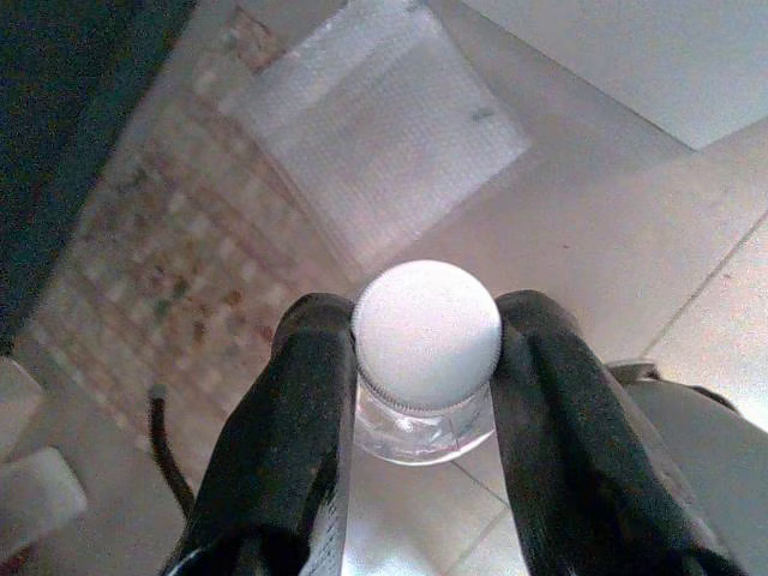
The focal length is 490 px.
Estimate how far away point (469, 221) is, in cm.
62.8
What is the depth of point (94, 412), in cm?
81.2
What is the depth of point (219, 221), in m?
0.712
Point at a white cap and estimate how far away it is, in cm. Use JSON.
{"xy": [429, 334], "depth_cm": 8.7}
